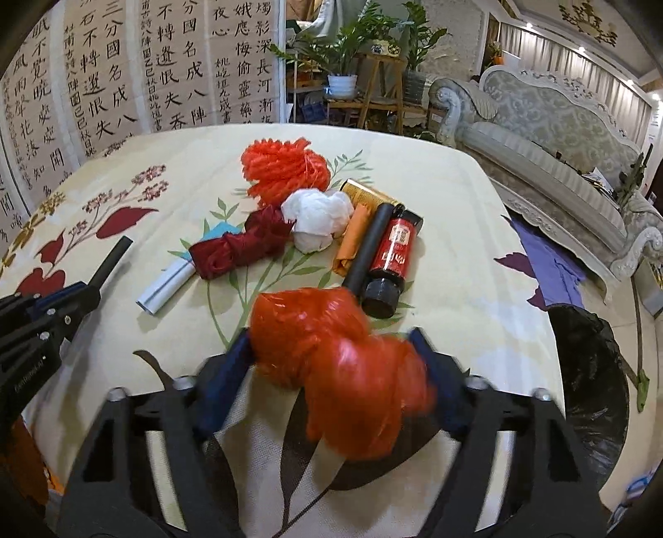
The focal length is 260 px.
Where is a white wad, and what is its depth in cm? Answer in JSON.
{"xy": [319, 221], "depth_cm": 15.5}
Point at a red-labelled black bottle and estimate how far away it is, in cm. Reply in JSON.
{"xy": [393, 260], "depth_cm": 14.7}
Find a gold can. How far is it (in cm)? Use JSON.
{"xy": [369, 192], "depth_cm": 19.3}
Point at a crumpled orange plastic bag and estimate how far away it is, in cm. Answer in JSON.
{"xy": [335, 364], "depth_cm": 8.0}
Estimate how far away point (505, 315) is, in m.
0.14
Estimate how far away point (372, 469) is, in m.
0.09
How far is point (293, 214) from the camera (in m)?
0.16
